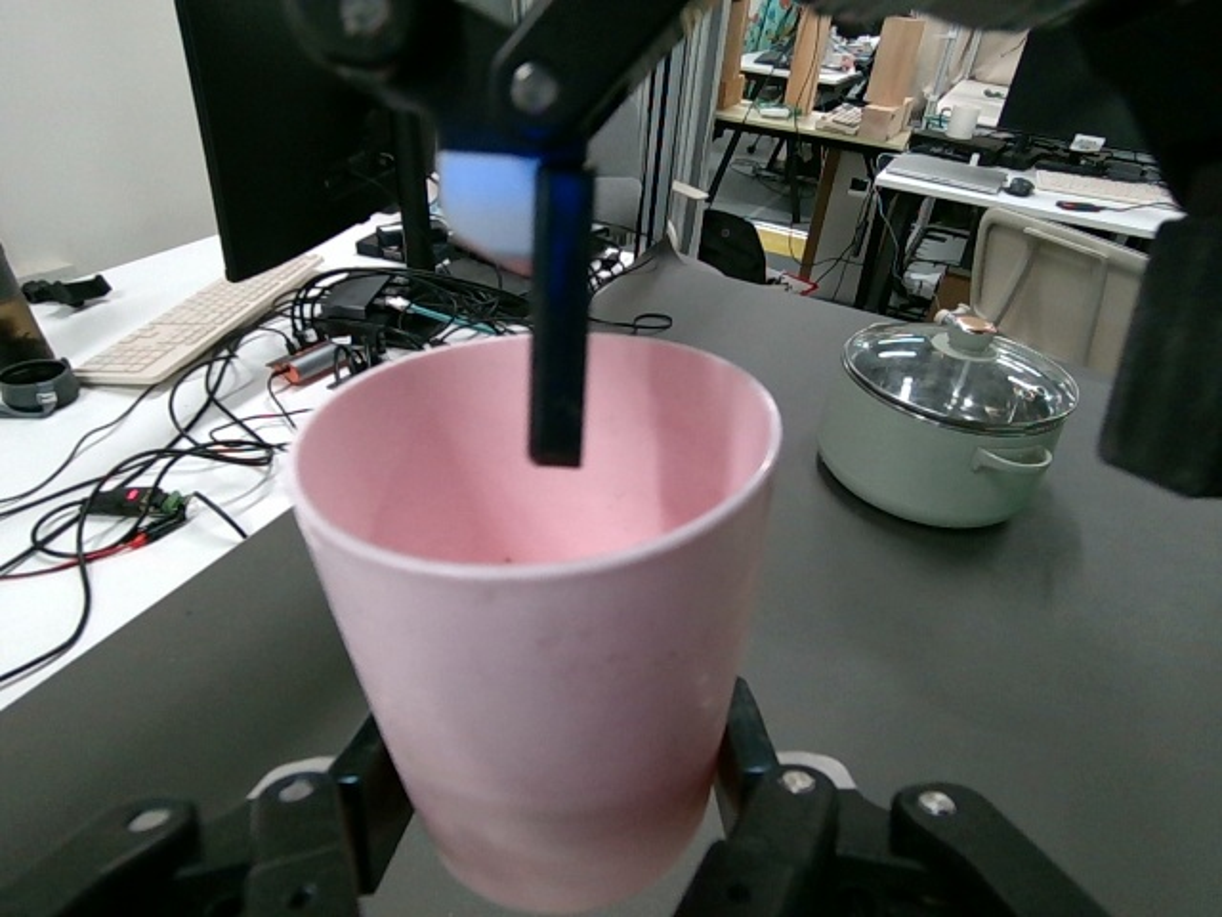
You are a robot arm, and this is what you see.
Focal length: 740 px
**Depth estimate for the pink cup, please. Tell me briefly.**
Around 3.2 inches.

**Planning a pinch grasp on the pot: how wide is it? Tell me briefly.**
The pot: about 8.6 inches.

